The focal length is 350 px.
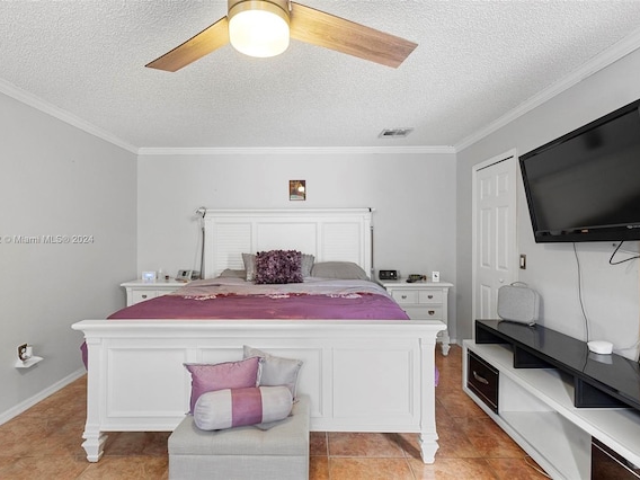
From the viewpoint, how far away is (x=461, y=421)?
254 cm

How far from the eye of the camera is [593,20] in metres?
1.88

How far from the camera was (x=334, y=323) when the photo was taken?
2.03m

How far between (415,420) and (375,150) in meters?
3.16

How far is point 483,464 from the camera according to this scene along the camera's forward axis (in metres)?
2.05

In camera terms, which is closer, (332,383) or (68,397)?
(332,383)

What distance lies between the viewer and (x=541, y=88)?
2691 mm

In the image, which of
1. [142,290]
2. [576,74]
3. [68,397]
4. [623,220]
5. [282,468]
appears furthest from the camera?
[142,290]

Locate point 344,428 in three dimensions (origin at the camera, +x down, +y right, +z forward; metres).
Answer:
(1.10, 0.14, 2.03)

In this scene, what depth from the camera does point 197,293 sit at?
2961 millimetres

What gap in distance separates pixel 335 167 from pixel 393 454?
316cm

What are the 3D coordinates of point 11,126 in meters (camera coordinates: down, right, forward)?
(-0.87, -2.36, 2.58)

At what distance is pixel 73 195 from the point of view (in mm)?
3234

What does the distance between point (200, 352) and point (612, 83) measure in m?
2.96

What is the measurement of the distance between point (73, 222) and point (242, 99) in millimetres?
2013

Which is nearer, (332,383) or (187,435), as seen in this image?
(187,435)

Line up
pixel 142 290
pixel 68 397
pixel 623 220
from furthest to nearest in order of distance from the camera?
1. pixel 142 290
2. pixel 68 397
3. pixel 623 220

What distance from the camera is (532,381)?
6.98 feet

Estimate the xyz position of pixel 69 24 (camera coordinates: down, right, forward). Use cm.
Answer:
(-116, -135, 182)

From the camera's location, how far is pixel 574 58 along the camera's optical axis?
7.42 ft

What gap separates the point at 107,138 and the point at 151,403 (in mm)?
3013

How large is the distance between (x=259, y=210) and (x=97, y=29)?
2.58 meters
